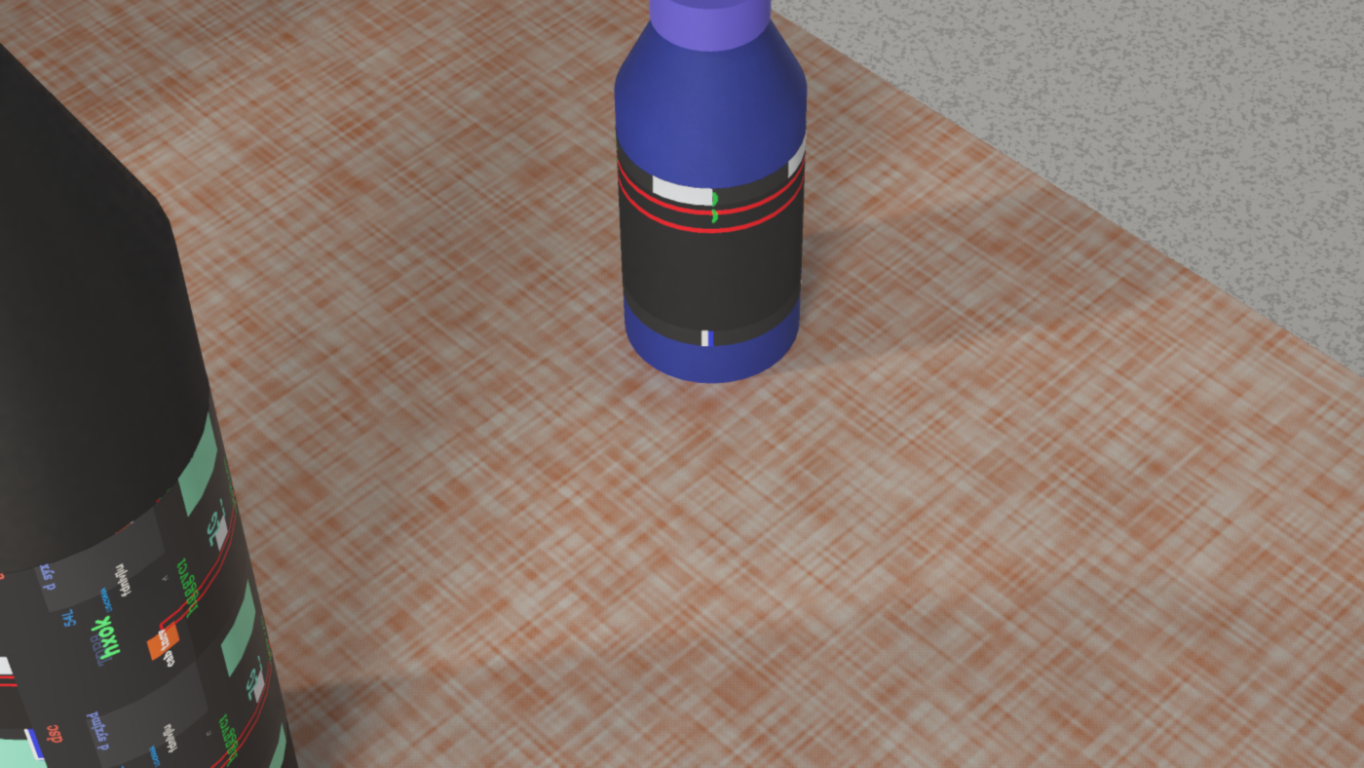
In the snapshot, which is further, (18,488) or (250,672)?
(250,672)

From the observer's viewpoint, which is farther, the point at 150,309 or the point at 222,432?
the point at 222,432

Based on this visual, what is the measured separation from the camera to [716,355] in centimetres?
65.5

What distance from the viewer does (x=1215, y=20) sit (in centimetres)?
214.1

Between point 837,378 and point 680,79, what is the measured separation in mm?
109

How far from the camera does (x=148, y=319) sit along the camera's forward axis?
1.381 ft

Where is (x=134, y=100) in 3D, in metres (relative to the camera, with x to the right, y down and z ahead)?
(-0.168, -0.087, 0.746)

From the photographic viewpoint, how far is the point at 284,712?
0.539m

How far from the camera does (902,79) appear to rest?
2094 mm

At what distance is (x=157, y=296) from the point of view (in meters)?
0.424

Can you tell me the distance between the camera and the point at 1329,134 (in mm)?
2039

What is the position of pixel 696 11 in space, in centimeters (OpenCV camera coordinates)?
(0.3, -8.9, 58.1)

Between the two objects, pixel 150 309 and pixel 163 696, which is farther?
pixel 163 696

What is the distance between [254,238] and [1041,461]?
9.30 inches

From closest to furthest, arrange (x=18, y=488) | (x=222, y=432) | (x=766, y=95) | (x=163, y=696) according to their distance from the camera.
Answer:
(x=18, y=488), (x=163, y=696), (x=766, y=95), (x=222, y=432)

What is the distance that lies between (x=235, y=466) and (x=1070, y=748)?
231 mm

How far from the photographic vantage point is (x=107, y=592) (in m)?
0.446

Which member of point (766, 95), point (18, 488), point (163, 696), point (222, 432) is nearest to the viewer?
point (18, 488)

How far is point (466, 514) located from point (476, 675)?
0.052 m

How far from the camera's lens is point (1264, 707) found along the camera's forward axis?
589 mm

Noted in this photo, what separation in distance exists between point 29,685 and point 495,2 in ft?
1.219

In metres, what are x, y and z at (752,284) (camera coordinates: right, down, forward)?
(0.019, -0.026, 0.638)
